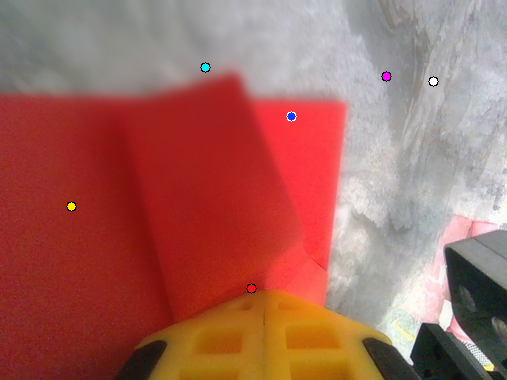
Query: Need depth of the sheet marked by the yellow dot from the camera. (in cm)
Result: 5.1cm
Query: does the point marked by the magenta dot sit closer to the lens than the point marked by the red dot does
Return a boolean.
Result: false
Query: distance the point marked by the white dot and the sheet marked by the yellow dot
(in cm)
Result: 17.3cm
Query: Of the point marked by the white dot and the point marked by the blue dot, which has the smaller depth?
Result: the point marked by the blue dot
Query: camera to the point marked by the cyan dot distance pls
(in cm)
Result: 6.4cm
